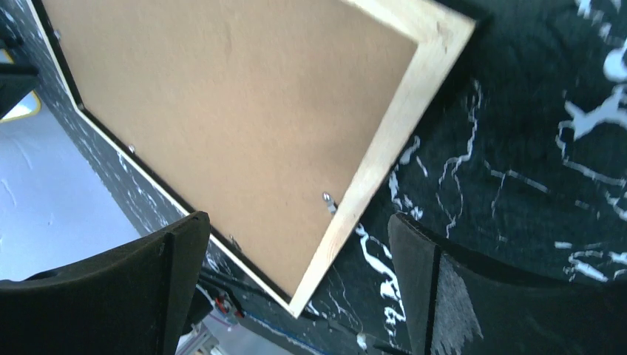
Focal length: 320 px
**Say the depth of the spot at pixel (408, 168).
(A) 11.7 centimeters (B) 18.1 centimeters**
B

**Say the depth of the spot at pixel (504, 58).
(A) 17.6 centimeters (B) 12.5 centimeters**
B

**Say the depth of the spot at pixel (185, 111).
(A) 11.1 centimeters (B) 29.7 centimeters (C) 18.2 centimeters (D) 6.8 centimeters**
B

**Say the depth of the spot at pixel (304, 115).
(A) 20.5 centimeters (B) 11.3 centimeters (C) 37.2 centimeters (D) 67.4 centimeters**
A

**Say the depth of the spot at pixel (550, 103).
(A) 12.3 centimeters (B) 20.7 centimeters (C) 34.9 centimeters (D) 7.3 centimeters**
A

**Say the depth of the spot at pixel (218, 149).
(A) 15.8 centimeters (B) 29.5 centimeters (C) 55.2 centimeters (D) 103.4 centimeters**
B

